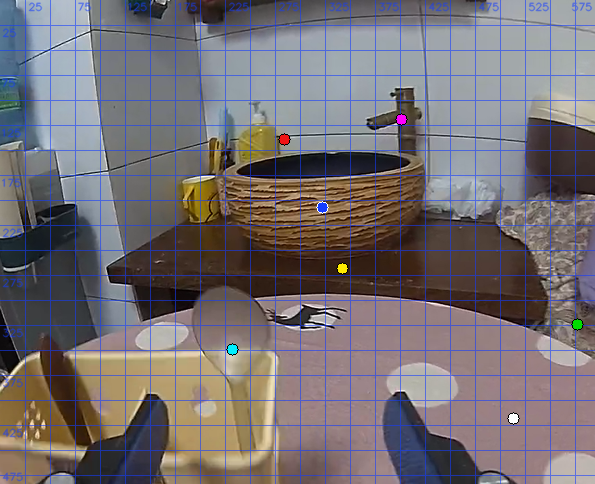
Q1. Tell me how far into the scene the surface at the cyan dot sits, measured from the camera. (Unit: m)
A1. It's about 0.178 meters away.

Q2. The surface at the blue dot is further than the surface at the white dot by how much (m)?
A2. Close to 0.319 meters.

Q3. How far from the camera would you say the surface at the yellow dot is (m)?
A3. 0.661 meters or so.

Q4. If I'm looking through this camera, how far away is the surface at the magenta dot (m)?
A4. Somewhere near 0.858 meters.

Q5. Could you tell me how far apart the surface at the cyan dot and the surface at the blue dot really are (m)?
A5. About 0.472 meters apart.

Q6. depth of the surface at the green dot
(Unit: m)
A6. That's 0.517 meters.

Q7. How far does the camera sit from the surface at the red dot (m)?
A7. It's 1.058 meters away.

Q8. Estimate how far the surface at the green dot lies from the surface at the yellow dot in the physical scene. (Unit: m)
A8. Estimated: 0.385 meters.

